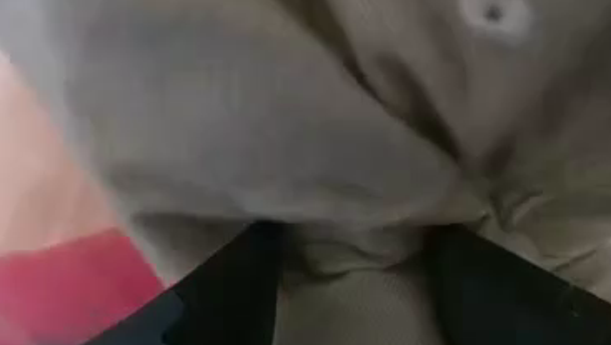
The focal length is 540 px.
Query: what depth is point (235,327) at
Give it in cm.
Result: Approximately 7 cm.
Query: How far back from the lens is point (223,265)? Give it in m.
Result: Depth: 0.08 m.
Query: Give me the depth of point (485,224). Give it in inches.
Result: It's roughly 4 in from the lens.
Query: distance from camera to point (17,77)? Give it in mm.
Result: It's roughly 196 mm from the lens.
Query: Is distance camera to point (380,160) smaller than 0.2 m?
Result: yes
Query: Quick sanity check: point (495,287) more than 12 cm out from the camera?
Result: no
